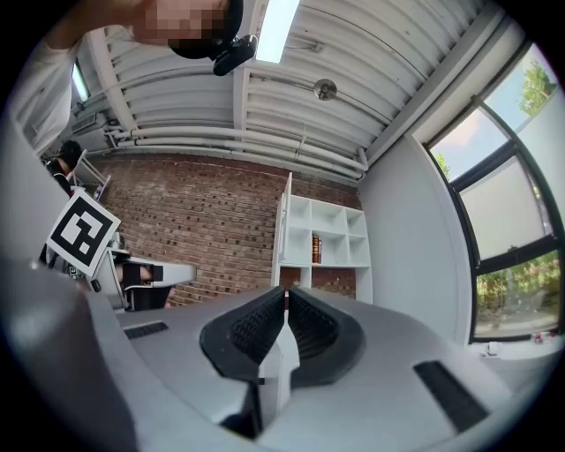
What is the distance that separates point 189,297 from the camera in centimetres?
101.7

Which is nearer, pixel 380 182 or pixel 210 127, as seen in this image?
pixel 210 127

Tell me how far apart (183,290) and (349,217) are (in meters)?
2.009

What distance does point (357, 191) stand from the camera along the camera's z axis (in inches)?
81.25

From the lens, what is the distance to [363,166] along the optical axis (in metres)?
1.572

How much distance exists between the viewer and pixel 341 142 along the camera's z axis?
5.649 feet

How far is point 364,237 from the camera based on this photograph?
4.415 ft

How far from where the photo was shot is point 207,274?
1133 millimetres

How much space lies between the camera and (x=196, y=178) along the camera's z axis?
146.6cm

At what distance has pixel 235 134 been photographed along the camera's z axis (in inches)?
51.68

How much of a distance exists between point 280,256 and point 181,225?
1.151m

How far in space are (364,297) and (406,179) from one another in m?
1.415

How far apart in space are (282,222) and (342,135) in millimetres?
1545

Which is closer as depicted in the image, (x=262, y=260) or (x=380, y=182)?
(x=262, y=260)

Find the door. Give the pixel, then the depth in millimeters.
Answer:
(286,232), 820 millimeters

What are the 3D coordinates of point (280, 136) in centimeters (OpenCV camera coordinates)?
(-7.8, -120.8, 169.2)

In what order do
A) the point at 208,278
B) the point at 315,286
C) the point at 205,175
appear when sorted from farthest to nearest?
the point at 205,175 > the point at 315,286 > the point at 208,278

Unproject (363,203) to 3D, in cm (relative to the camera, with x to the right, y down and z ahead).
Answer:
(120.7, -28.6, 189.7)
